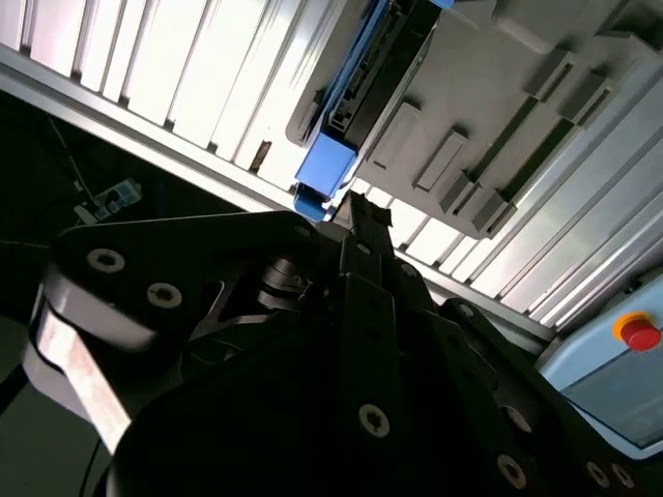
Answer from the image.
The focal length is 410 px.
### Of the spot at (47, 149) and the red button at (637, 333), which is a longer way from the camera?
the spot at (47, 149)

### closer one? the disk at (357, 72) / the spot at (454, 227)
the disk at (357, 72)

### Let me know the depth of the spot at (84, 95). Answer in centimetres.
about 33.4 centimetres

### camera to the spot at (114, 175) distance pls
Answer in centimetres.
about 122.8 centimetres

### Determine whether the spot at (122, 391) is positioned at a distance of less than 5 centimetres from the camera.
no

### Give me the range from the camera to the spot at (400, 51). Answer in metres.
about 0.171 metres

